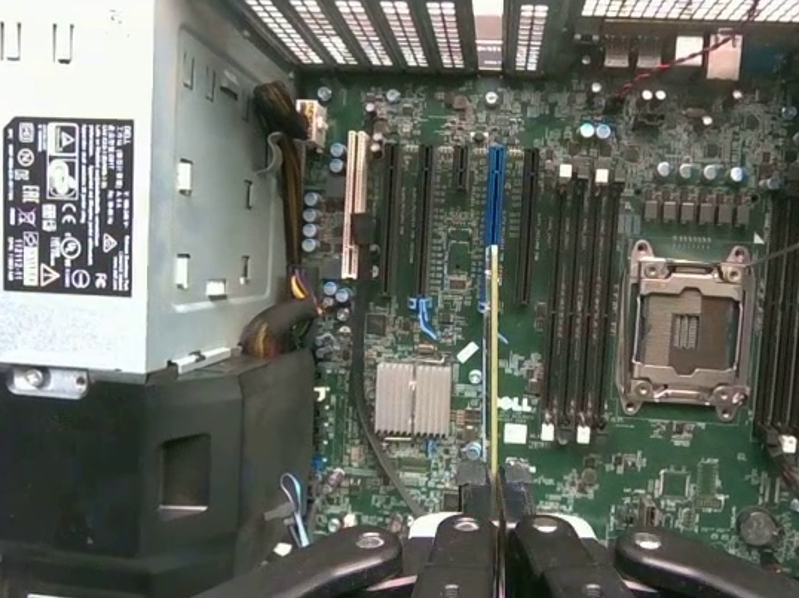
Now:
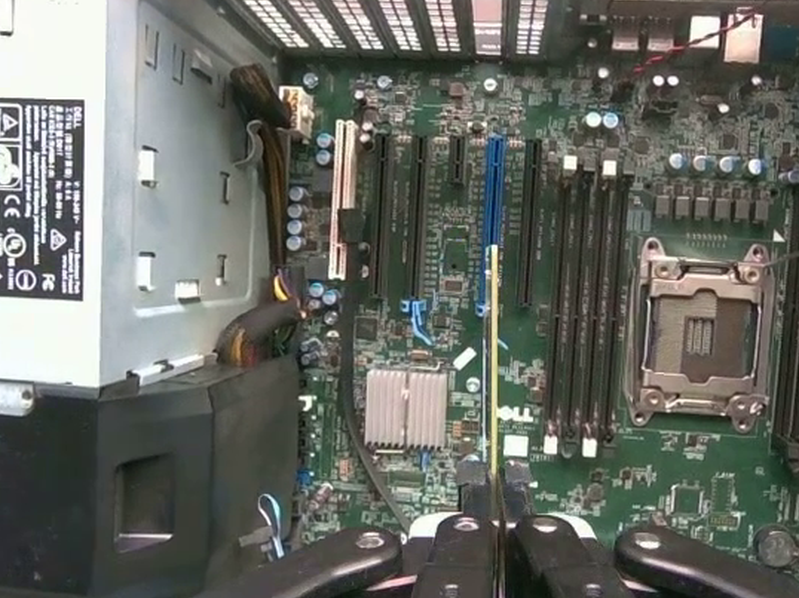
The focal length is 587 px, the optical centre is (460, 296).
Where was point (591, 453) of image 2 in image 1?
[585, 440]
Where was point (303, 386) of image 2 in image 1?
[318, 378]
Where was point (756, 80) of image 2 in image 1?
[737, 94]
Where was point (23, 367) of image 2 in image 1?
[78, 356]
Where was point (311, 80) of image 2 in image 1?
[324, 93]
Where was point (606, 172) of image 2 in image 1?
[599, 180]
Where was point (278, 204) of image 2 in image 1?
[294, 208]
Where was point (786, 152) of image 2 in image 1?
[765, 160]
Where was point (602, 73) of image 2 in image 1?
[595, 87]
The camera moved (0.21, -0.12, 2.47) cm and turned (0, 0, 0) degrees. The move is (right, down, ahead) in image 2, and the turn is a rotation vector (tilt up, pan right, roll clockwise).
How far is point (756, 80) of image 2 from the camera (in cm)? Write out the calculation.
Match in image 1: (737, 94)
Lens distortion: small
Corrected for the turn = (737, 94) rotated by (0, 0, 0) degrees = (737, 94)
Parallax in x = 737 - 756 = -19 px
Pixels from centre = 737 - 460 = 277 px
Depth = (focal length * move right - pixels from centre * move ahead) / parallax = (587 * 0.21 - 277 * 2.47) / (-19) = (123.27 - 684.19) / (-19) = -560.92 / (-19) = 29.5 cm
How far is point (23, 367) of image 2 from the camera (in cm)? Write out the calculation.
Match in image 1: (78, 356)
Lens distortion: small
Corrected for the turn = (78, 356) rotated by (0, 0, 0) degrees = (78, 356)
Parallax in x = 78 - 23 = 55 px
Pixels from centre = 78 - 460 = -382 px
Depth = (focal length * move right - pixels from centre * move ahead) / parallax = (587 * 0.21 - (-382) * 2.47) / 55 = (123.27 - (-943.54)) / 55 = 1066.81 / 55 = 19.4 cm
